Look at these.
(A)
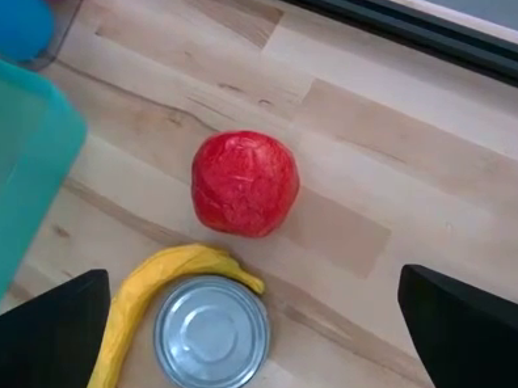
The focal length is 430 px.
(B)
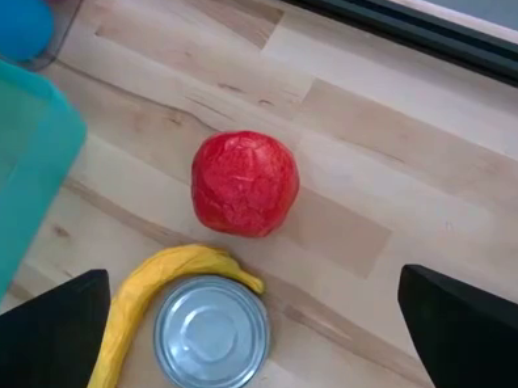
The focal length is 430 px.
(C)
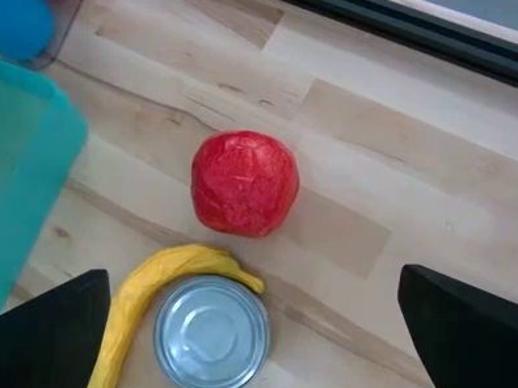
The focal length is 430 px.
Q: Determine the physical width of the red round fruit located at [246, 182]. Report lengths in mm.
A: 74 millimetres.
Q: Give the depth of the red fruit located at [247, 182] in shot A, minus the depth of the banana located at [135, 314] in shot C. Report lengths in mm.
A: -50 millimetres.
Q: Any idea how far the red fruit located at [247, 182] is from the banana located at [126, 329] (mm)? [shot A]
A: 148 millimetres.
